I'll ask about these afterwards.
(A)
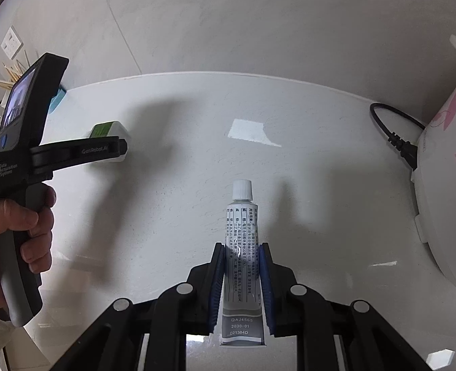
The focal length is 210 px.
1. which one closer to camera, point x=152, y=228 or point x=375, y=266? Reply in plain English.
It's point x=375, y=266.
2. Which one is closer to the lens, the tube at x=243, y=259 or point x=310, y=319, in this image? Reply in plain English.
The closer one is point x=310, y=319.
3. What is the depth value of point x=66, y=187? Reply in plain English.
Estimated at 259 mm.
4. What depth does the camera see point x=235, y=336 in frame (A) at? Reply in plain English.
It's roughly 91 mm from the lens.
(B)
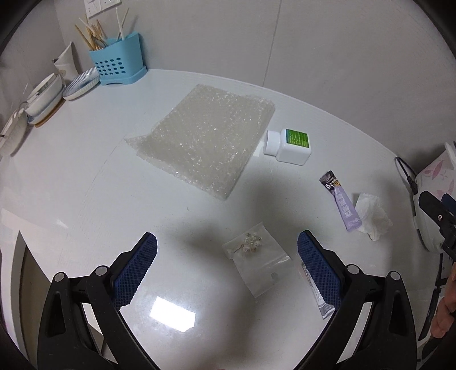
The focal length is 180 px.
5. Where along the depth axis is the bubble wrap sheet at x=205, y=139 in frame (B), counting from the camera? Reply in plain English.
The depth is 273 mm.
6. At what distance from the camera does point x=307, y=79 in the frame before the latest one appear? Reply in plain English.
I'd say 256 mm.
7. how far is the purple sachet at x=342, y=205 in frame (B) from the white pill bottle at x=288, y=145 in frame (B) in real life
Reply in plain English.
Best guess: 127 mm.
